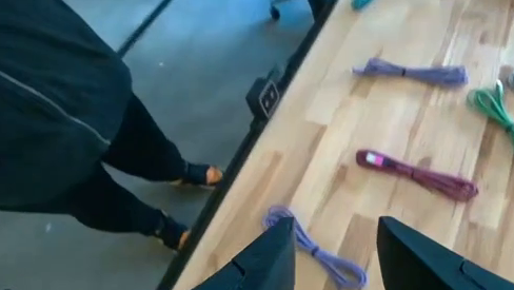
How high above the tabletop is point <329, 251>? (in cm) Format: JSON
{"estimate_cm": 0.0}

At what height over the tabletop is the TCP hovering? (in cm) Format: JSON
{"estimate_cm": 34.0}

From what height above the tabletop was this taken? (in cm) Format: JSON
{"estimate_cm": 44.6}

